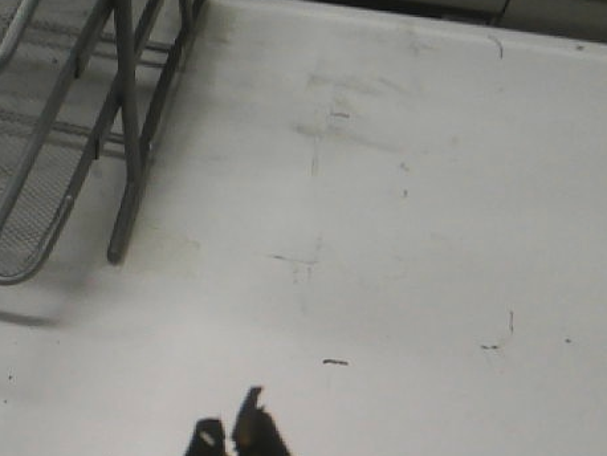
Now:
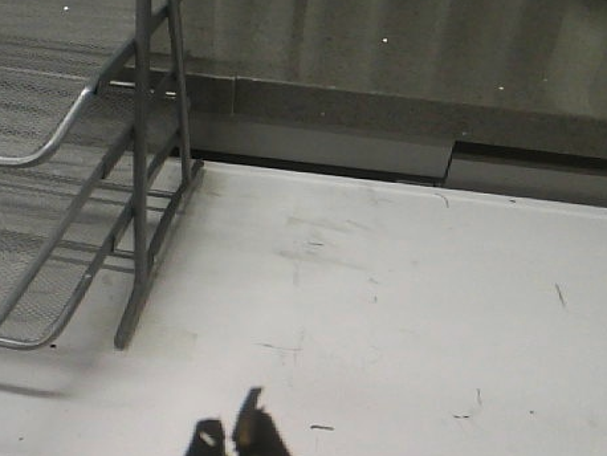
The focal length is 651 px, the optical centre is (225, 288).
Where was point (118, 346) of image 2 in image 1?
[111, 260]
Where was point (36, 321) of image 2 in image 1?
[16, 244]
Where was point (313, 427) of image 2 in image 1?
[326, 362]
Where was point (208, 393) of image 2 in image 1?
[212, 319]
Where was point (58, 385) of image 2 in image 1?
[47, 310]
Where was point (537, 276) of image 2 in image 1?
[596, 158]
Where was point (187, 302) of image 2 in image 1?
[189, 199]
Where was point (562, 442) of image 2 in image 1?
[597, 378]
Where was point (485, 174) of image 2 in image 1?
[553, 12]
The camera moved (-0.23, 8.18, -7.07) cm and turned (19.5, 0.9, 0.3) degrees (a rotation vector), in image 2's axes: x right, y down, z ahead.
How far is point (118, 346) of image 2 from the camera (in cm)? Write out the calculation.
Match in image 1: (111, 260)
Lens distortion: small
With the camera's turn undone = (111, 260) rotated by (-19.5, -0.9, -0.3) degrees = (95, 488)
Shift in y = 488 - 346 = 142 px
Pixels from centre = 488 - 288 = 200 px
Depth = (focal length * move down - pixels from centre * move ahead) / shift = (651 * 8.18 - 200 * (-7.07)) / 142 = (5325.18 - (-1414)) / 142 = 6739.18 / 142 = 47.5 cm
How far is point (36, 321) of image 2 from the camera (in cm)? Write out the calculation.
Match in image 1: (16, 244)
Lens distortion: small
With the camera's turn undone = (16, 244) rotated by (-19.5, -0.9, -0.3) degrees = (-3, 472)
Shift in y = 472 - 321 = 151 px
Pixels from centre = 472 - 288 = 184 px
Depth = (focal length * move down - pixels from centre * move ahead) / shift = (651 * 8.18 - 184 * (-7.07)) / 151 = (5325.18 - (-1300.88)) / 151 = 6626.06 / 151 = 43.9 cm
